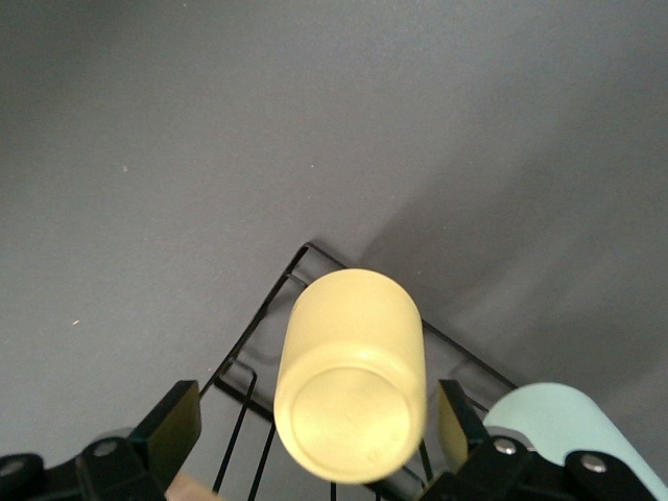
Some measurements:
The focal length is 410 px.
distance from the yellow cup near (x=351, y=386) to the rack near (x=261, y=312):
0.168 metres
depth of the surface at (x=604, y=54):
0.263 metres
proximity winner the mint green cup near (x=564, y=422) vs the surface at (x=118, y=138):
The mint green cup near (x=564, y=422)
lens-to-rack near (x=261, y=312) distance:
0.302 metres
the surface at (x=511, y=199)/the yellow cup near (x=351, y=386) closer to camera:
The yellow cup near (x=351, y=386)
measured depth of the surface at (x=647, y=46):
0.261 metres
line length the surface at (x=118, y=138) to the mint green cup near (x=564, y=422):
0.328 metres
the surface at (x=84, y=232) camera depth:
0.300 metres
